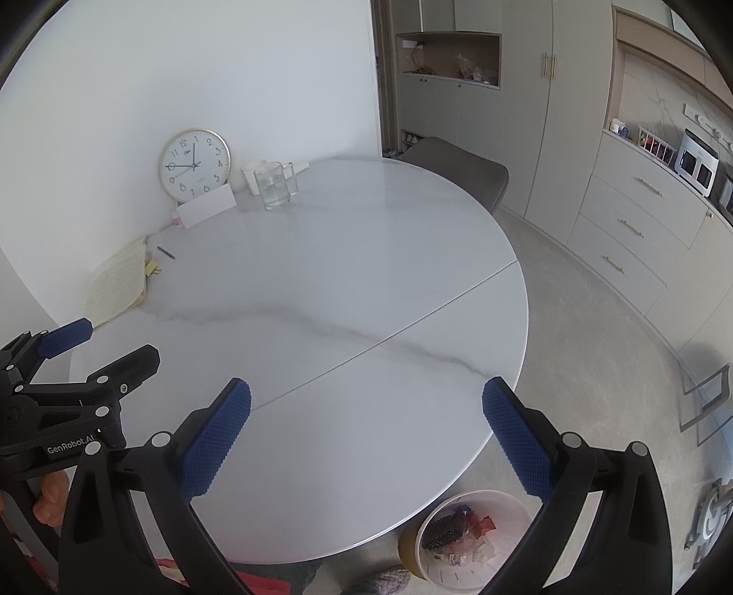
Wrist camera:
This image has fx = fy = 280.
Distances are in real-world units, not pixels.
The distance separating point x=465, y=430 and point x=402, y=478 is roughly 10.9 centimetres.
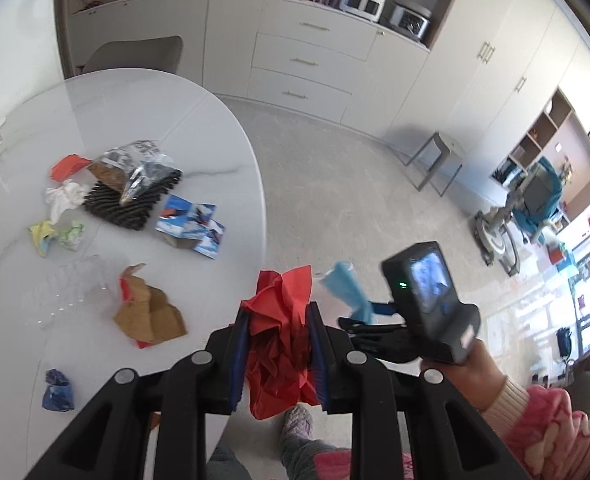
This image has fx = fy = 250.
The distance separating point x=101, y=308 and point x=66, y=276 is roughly 7.7 centimetres.
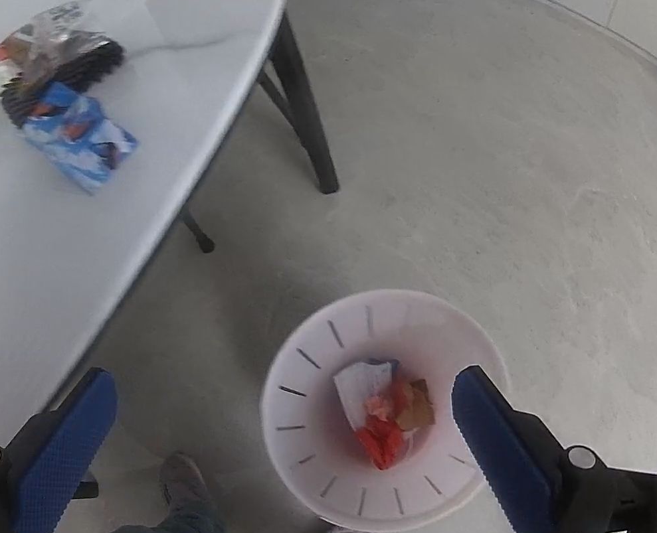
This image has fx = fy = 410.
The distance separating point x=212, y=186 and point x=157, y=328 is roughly 43.1 centimetres.
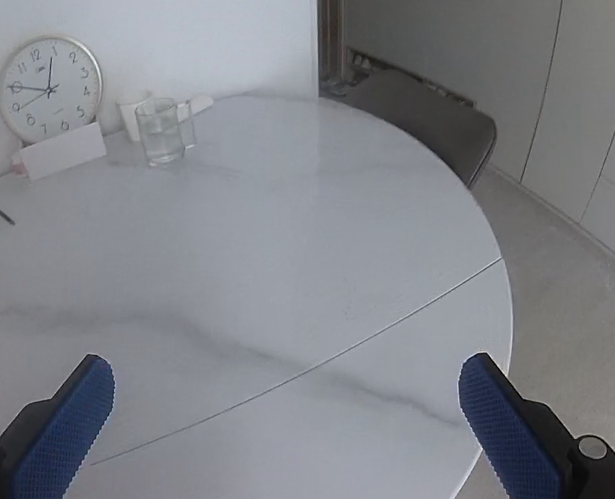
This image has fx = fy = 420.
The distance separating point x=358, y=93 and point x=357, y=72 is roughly 203.5 centimetres.
